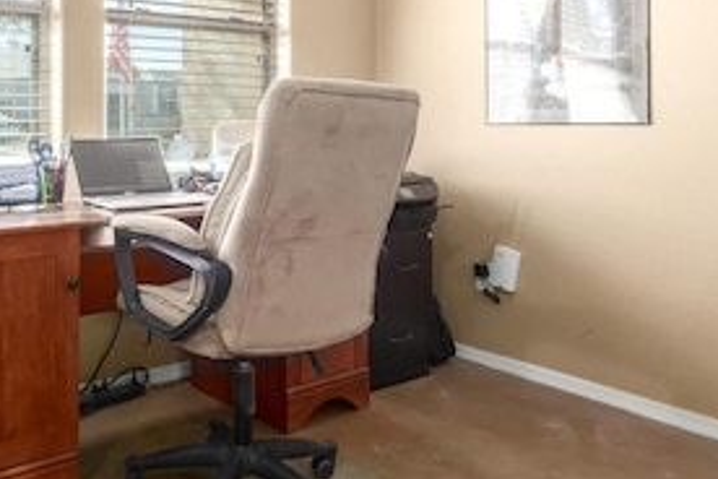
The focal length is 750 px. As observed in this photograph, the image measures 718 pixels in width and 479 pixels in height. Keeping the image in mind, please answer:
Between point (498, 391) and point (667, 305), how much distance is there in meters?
0.70

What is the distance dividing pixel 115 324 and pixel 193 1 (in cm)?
140

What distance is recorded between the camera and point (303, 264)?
6.43ft

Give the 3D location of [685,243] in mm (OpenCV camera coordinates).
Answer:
(1117, -17, 3046)

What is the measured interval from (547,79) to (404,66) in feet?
2.41

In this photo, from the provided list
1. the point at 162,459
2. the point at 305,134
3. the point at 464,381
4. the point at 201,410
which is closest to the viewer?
the point at 305,134

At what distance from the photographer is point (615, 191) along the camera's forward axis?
125 inches

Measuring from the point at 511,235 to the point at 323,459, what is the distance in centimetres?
147

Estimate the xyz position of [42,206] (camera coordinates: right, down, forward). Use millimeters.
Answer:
(-973, -92, 2178)

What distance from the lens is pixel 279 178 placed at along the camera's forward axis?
5.88 feet

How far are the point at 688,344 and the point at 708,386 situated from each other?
14 centimetres

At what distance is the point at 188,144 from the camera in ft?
10.1

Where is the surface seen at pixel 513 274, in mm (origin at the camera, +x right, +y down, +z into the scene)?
(614, 123, 3472)

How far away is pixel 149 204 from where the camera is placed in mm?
2477

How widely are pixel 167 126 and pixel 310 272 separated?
4.54 feet

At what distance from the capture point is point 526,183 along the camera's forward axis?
341cm

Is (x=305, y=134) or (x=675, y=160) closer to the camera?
(x=305, y=134)

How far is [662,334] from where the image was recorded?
314 cm

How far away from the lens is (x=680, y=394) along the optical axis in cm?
312

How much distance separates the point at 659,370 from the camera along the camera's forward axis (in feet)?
10.4

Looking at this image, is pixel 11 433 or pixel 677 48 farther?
pixel 677 48

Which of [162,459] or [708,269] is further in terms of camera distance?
[708,269]

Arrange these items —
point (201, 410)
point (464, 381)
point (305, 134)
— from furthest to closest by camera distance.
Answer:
point (464, 381) > point (201, 410) > point (305, 134)
